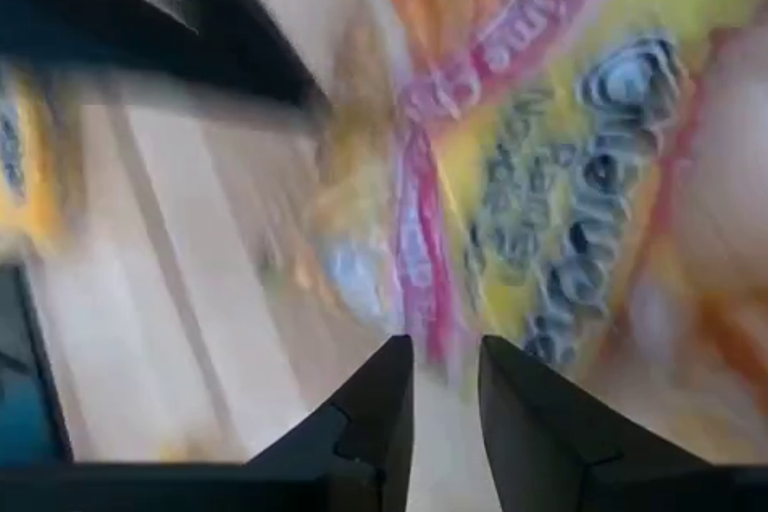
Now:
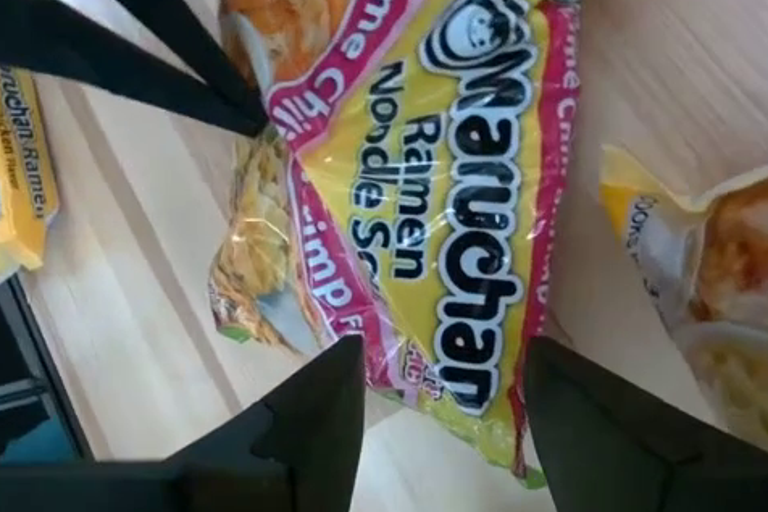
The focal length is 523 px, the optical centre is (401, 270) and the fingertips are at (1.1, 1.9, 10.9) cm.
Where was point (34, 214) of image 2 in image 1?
[56, 205]
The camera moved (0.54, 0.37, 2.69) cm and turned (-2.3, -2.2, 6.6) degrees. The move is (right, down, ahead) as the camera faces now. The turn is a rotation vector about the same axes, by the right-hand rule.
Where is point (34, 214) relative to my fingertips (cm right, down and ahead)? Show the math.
In image 1: (56, 205)
Lens distortion: small
With the camera's turn undone = (56, 205) rotated by (2.3, 2.2, -6.6) degrees = (77, 224)
Disparity in x = 77 - 34 = 43 px
Pixels from centre = 77 - 401 = -324 px
Depth = (focal length * move right - pixels from centre * move ahead) / disparity = (523 * 0.54 - (-324) * 2.69) / 43 = (282.42 - (-871.56)) / 43 = 1153.98 / 43 = 26.8 cm
Right of the camera: about -19.1 cm
Down from the camera: about -2.9 cm
From the fingertips = (right, down, depth) - fingertips = (-19.1, -2.9, 26.8) - (1.1, 1.9, 10.9) = (-20.2, -4.8, 15.9) cm
Between the fingers? no
